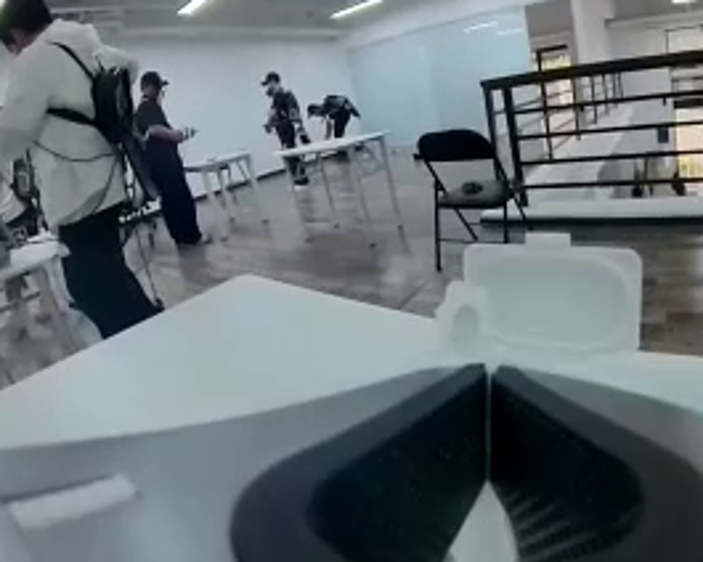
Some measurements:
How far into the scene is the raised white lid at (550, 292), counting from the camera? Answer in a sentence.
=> The raised white lid at (550, 292) sits about 0.17 meters away.
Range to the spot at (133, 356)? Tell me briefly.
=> About 0.49 meters from the camera.
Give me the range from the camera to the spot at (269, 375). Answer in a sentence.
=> It's roughly 0.40 meters from the lens.
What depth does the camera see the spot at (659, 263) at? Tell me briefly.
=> Roughly 1.61 meters.
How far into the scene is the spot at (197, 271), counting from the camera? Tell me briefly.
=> Maybe 3.51 meters.
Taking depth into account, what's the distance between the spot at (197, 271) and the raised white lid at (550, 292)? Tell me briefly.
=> Just about 3.61 meters.
